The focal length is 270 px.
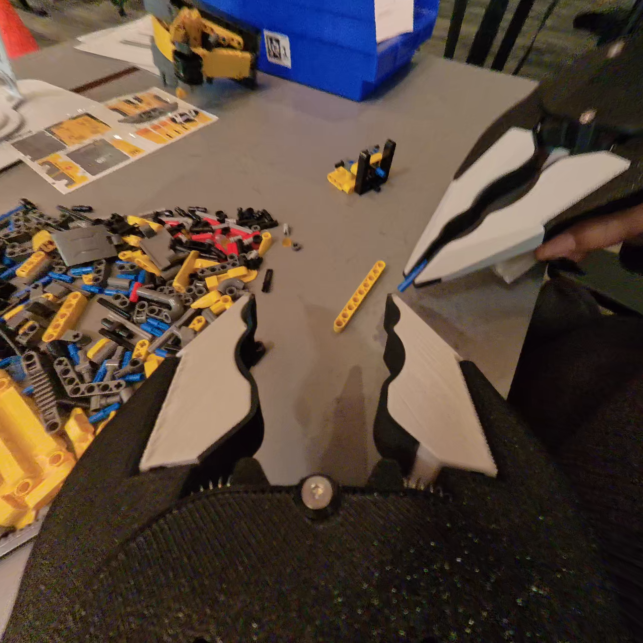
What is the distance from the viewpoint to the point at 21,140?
0.29 meters

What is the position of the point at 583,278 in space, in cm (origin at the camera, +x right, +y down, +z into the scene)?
(32.6, -5.3, 33.6)

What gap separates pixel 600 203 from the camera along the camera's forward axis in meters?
0.12

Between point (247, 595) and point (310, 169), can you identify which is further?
point (310, 169)

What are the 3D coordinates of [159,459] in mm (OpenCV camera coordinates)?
(-37, 31, 61)

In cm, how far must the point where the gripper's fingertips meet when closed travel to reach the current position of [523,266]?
13.7

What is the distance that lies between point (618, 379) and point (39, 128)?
556mm

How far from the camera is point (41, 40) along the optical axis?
2.25 m

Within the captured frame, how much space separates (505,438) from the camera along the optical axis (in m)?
0.07

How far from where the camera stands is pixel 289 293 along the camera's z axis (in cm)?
20.9

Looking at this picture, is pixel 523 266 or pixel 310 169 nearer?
pixel 523 266

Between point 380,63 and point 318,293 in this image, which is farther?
point 380,63

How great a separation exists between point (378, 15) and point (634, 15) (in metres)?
1.57

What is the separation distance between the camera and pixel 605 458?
0.385 ft

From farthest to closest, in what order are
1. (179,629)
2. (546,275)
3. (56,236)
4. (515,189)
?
(546,275) → (56,236) → (515,189) → (179,629)

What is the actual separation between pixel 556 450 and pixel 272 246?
9.01 inches

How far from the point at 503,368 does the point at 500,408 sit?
0.435 feet

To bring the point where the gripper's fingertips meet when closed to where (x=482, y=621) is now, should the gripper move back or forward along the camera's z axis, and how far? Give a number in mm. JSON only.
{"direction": "back", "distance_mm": 115}

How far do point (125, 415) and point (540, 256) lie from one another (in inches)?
8.51

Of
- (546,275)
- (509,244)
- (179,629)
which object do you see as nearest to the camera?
(179,629)

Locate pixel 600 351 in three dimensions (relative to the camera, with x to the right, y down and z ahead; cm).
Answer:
(16.5, 1.8, 16.0)

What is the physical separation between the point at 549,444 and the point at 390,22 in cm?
50.8

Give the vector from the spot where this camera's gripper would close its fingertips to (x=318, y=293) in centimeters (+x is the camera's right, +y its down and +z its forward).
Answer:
(-0.2, -0.7, 5.7)

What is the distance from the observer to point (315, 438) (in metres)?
0.16

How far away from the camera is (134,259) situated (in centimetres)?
21.5

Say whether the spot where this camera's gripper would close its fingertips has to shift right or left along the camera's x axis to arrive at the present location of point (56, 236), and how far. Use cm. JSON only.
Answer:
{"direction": "left", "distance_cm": 19.3}

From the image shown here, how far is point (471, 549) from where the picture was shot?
45 millimetres
